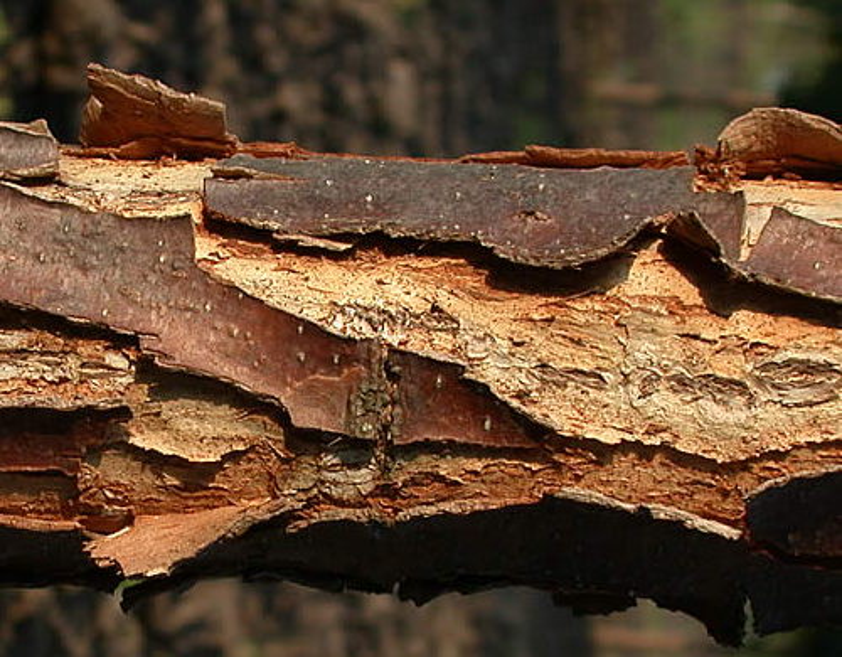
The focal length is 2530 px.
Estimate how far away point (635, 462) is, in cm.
33.5
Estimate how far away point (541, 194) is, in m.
0.342
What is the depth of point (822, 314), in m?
0.334
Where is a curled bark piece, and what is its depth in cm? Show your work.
Location: (152, 118)
Opposite edges: (88, 103), (236, 140)
Span in the image = √((236 − 88)² + (140 − 103)²) = 153 px
Physical span ≈ 2.2 cm
Distance from the camera = focal length × physical span ÷ span in the image = 2530 × 2.2 ÷ 153 = 36.4 cm
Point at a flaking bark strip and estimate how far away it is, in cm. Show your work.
Location: (450, 202)
Opposite edges: (207, 192), (686, 206)
Span in the image = √((686 − 207)² + (206 − 192)²) = 479 px
Physical span ≈ 6.4 cm
Distance from the camera = focal length × physical span ÷ span in the image = 2530 × 6.4 ÷ 479 = 33.8 cm
